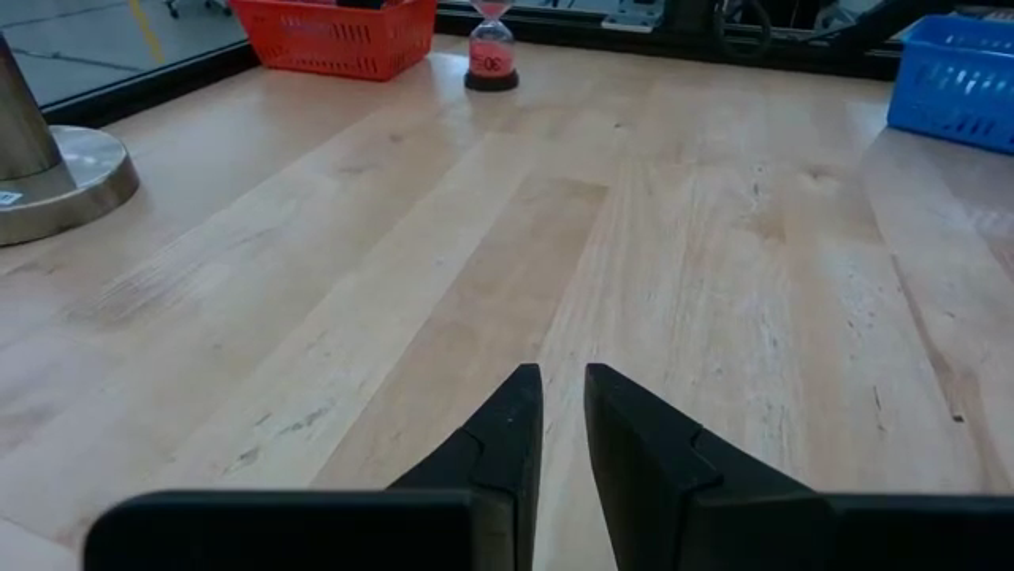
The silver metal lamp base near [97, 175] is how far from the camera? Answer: around 26.0 centimeters
